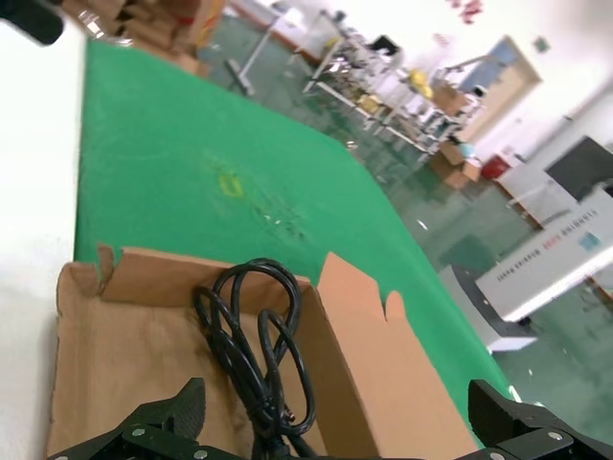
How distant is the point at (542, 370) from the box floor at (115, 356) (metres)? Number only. 3.32
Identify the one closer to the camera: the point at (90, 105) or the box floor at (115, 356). box floor at (115, 356)
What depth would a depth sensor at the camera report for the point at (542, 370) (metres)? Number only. 2.80
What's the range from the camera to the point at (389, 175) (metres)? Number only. 4.01
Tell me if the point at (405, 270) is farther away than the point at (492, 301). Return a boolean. false
